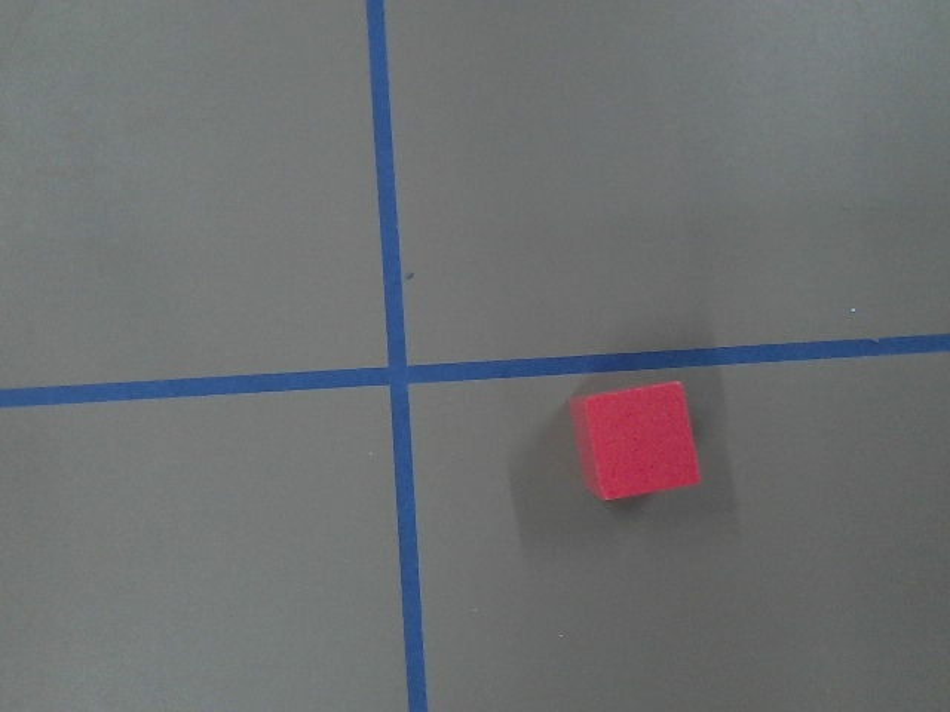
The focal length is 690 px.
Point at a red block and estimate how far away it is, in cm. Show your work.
Location: (636, 439)
Edge pixels: (625, 388), (644, 495)
Size in the image = √((644 − 625)² + (495 − 388)²) = 109 px
True size ≈ 4.9 cm
Distance = focal length × true size / size in the image = 690 × 4.9 / 109 = 31.0 cm
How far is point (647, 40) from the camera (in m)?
0.370
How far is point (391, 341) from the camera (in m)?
0.364
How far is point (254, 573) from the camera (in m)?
0.359
